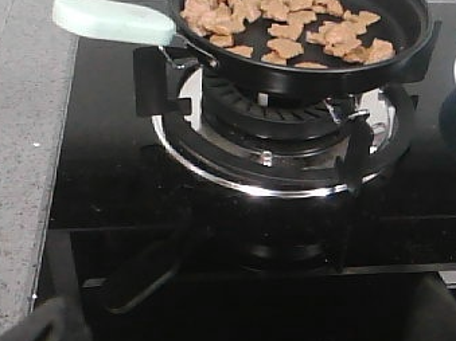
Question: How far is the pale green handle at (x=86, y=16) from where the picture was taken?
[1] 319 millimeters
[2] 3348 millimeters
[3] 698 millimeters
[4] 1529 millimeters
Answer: [1] 319 millimeters

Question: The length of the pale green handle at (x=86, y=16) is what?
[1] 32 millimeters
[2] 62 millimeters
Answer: [2] 62 millimeters

